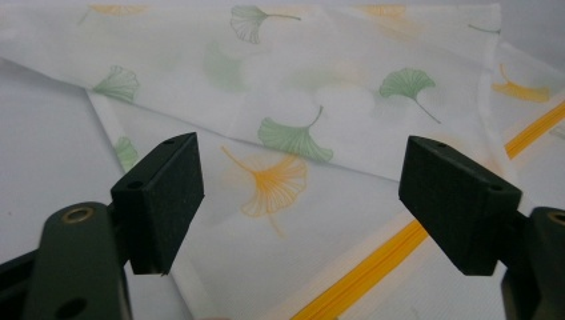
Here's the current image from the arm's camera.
Where along the depth axis is the point at (339, 95), counting from the camera? Tell me briefly.
About 9.5 inches from the camera.
camera to the point at (181, 40) distance pls
Tell me briefly.
About 9.4 inches from the camera.
Depth to the point at (496, 287), please. Tell me briefly.
Depth: 6.3 inches.
From the camera, how far is the cloth near (293, 134)? Tell me briefly.
Estimated at 8.3 inches.
The point at (233, 246) further away than the point at (377, 191)? True or false?
false
I'd like the distance from the camera to the point at (348, 115). Tell me briefly.
I'd estimate 9.0 inches.
distance camera the point at (505, 80)
Tell me briefly.
Around 11.0 inches.
